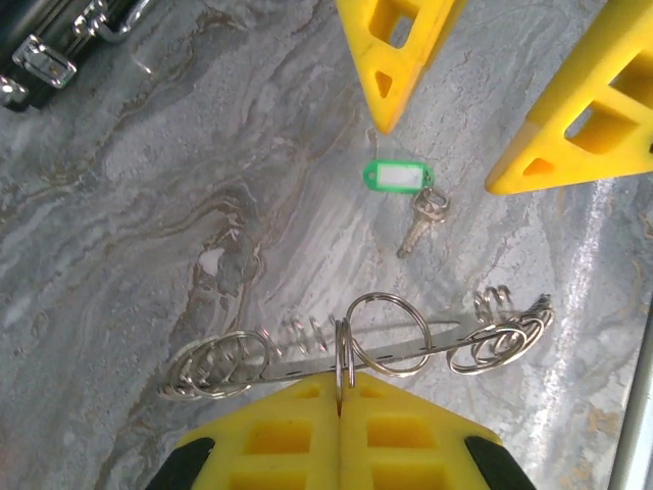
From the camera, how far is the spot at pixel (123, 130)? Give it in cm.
around 33.3cm
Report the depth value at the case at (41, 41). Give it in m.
around 0.299m
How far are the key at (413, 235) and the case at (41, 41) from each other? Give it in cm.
around 31.3cm
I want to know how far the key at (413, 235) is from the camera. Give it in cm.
around 27.8cm
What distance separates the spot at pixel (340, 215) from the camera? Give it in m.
around 0.290m
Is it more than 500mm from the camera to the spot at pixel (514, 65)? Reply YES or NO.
NO
